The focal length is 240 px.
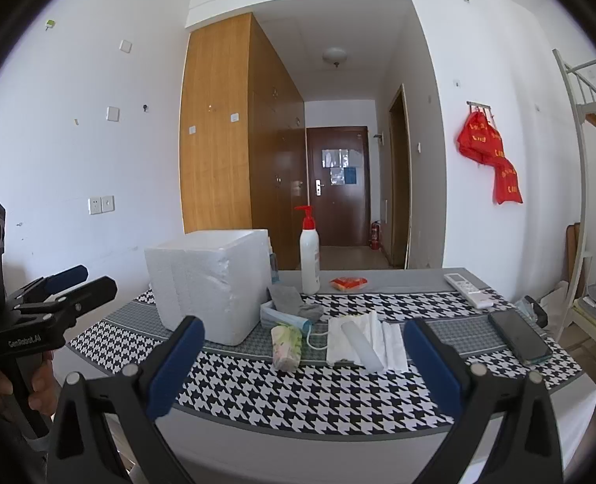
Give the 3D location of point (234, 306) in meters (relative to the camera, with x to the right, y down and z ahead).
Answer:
(-0.095, 0.096, 0.343)

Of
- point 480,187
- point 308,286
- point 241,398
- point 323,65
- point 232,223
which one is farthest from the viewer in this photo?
point 323,65

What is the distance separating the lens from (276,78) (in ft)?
6.740

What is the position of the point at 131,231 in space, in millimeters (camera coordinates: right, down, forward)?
(-1008, -74, 1196)

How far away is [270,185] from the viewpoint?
6.612 ft

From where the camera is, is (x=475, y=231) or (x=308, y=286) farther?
(x=475, y=231)

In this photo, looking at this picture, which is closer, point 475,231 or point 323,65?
point 475,231

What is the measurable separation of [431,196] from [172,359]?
1.790 metres

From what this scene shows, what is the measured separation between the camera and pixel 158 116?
1.318 metres

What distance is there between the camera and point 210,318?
347mm

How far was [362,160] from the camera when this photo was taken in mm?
3730

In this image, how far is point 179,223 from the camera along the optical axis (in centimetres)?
167.5

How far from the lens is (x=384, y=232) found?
3.479m

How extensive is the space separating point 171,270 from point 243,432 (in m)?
0.265

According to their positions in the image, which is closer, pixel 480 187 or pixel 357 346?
pixel 357 346

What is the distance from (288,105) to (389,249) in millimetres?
2257

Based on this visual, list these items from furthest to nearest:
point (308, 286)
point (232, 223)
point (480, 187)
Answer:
point (232, 223)
point (480, 187)
point (308, 286)

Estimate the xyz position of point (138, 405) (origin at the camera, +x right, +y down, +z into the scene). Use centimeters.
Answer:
(-4.7, 4.7, 4.6)

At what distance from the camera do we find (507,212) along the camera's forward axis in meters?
1.151

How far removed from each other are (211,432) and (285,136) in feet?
8.780

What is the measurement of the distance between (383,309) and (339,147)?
376.4 cm

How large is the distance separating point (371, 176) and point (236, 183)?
2.806 metres

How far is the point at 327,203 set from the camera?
398.9 cm
